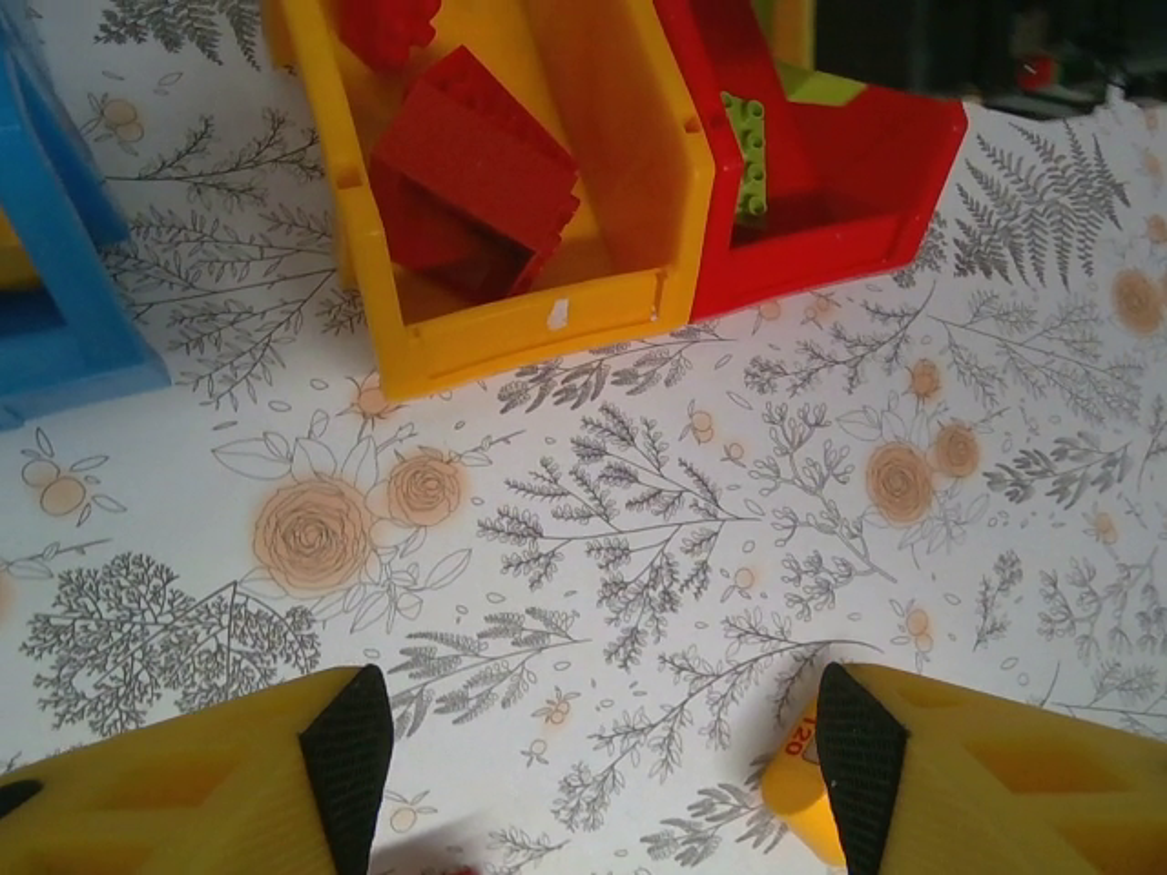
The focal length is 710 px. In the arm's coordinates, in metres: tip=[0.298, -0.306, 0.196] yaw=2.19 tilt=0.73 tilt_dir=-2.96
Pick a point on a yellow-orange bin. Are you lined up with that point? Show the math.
Yellow-orange bin: at (529, 338)
Going straight down, the gripper lands at: (428, 626)
Offset right in the image ≈ 0.027 m
Offset up in the image ≈ 0.100 m
Image right, in the arm's axes = (cos(yaw), sin(yaw)) = (cos(2.19), sin(2.19)) = (-0.580, 0.814)
Image up, in the arm's axes = (-sin(yaw), cos(yaw)) = (-0.814, -0.580)
Move = offset right · image right + offset up · image up = 0.027 · (-0.580, 0.814) + 0.100 · (-0.814, -0.580) = (-0.097, -0.036) m
Goal = tip + move = (0.298, -0.306) + (-0.097, -0.036) = (0.201, -0.342) m
Distance to move = √((-0.097)² + (-0.036)²) = 0.103 m
Lined up (within 0.02 m)? 0.103 ≥ 0.02, so no
